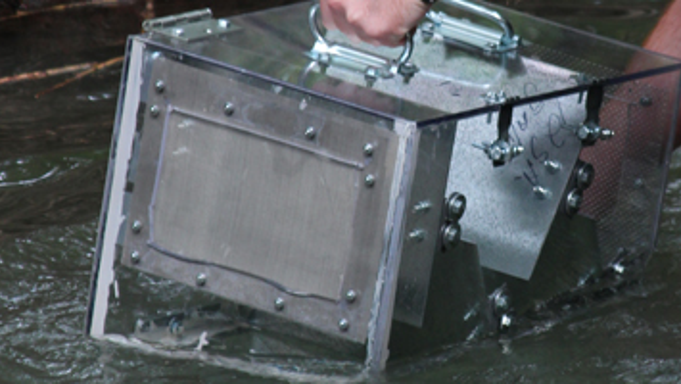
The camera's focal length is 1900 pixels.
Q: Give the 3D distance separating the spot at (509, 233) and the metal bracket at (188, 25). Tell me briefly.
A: It's about 0.35 m.
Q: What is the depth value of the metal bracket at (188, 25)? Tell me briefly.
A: 1.71 m or so.
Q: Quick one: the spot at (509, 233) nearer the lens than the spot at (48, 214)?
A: yes
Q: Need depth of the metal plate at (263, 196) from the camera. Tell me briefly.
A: Depth: 1.64 m.
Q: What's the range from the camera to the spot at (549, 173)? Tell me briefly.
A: I'd say 1.80 m.
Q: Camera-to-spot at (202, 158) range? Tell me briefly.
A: Looks like 1.66 m.
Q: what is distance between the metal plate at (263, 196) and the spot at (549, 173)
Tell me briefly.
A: I'd say 0.30 m.
